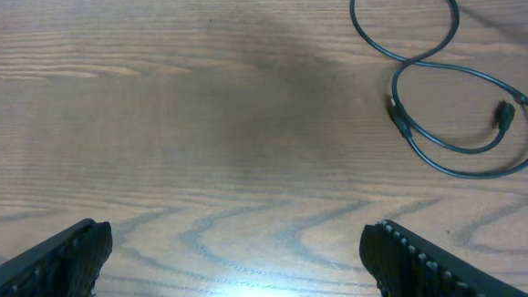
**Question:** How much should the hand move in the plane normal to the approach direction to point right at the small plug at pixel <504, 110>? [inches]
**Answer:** right by 12.8, then down by 2.4

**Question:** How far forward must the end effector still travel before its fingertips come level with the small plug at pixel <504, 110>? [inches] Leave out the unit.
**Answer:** 10.4

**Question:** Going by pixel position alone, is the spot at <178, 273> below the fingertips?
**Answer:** yes

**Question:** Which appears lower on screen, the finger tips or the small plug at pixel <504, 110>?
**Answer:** the finger tips

